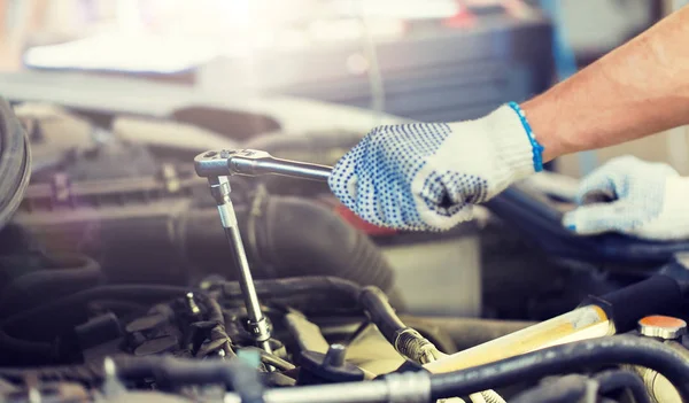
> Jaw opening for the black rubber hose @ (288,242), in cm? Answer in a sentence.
From the image, the width of the black rubber hose @ (288,242) is estimated at 9 cm.
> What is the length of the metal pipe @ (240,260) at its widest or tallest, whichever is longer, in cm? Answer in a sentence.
The estimated length of the metal pipe @ (240,260) is 15 cm.
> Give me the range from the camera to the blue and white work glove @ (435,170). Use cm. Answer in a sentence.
Seen from the camera, the blue and white work glove @ (435,170) lies at a depth of 78 cm.
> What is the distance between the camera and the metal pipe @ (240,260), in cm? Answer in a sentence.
Seen from the camera, the metal pipe @ (240,260) lies at a depth of 84 cm.
